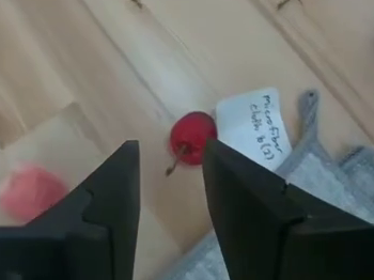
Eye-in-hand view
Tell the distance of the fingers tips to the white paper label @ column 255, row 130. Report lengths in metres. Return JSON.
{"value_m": 0.080}
